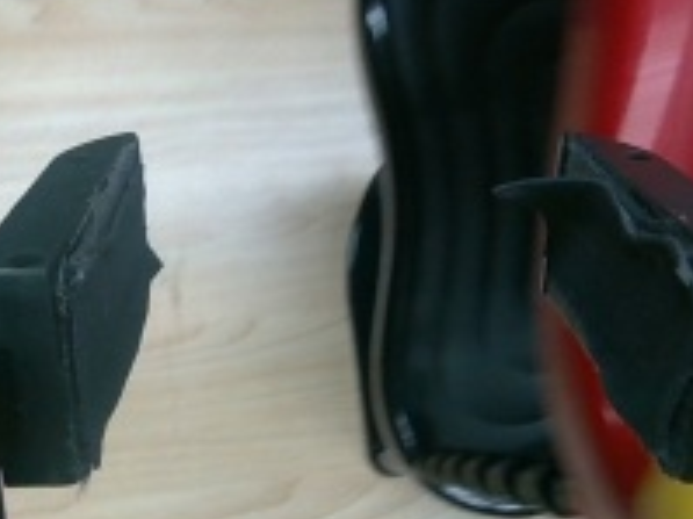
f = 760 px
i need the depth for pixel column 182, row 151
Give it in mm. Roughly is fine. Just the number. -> 488
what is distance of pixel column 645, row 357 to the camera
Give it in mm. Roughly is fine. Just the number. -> 88
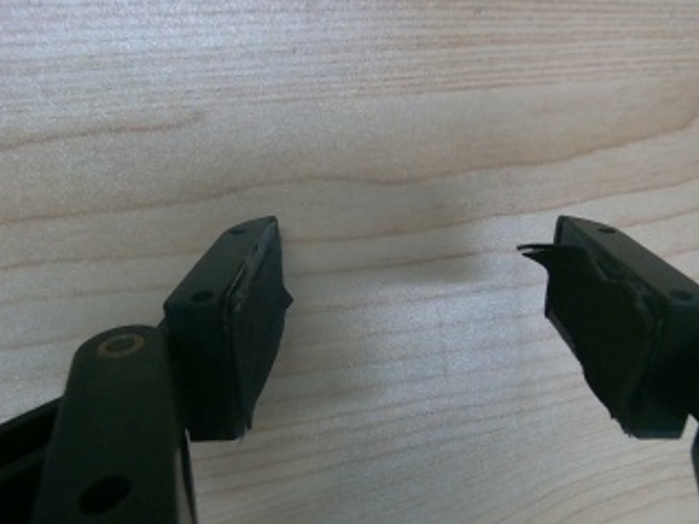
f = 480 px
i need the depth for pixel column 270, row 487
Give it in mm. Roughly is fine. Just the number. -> 111
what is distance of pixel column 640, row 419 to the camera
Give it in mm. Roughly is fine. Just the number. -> 74
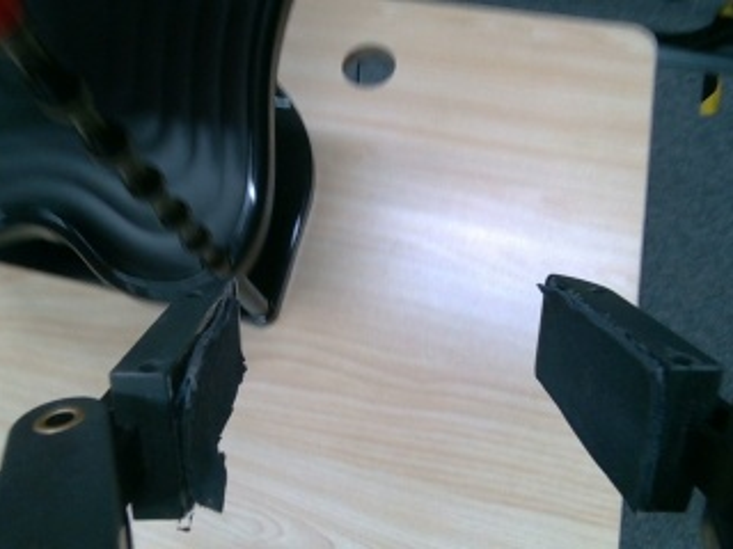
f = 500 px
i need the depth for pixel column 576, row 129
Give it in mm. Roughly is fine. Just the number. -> 426
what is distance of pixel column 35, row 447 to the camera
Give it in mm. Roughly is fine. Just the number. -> 59
